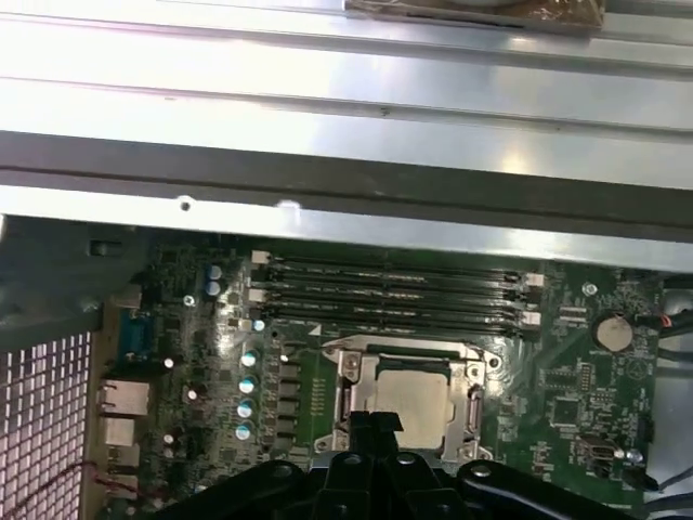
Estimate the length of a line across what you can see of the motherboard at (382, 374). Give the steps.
Actual span ≈ 31.0 cm
Opposite edges: (108, 374), (654, 374)
Apparent span = 654 − 108 = 546 px
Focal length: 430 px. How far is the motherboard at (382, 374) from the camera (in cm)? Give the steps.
Depth = focal length × actual span / apparent span = 430 × 31.0 / 546 = 24.4 cm
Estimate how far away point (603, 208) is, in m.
0.097
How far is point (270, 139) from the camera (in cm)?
27.5
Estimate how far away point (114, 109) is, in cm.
26.6
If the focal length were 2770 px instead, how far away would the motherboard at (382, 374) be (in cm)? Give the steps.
Depth = focal length × actual span / apparent span = 2770 × 31.0 / 546 = 157.3 cm
